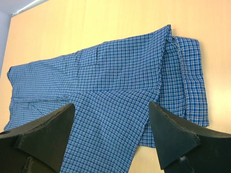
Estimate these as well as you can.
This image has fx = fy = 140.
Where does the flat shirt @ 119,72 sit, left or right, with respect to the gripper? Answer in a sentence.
To center on the flat shirt @ 119,72, the arm must translate right.

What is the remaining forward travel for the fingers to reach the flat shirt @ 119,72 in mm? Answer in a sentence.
The along-axis distance from the fingertips to the flat shirt @ 119,72 works out to 163 millimetres.

